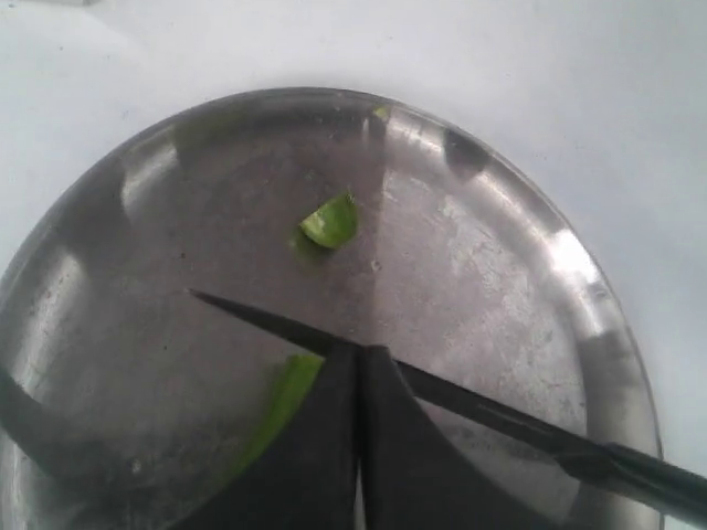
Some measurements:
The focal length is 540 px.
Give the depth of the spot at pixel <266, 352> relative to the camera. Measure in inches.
7.8 in
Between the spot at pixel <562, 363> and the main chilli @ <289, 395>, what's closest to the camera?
the main chilli @ <289, 395>
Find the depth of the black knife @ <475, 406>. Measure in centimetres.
22.3 cm
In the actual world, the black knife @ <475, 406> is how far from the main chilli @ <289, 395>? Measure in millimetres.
81 mm
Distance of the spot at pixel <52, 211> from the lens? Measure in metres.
0.175 m
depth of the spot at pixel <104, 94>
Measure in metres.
0.211 m
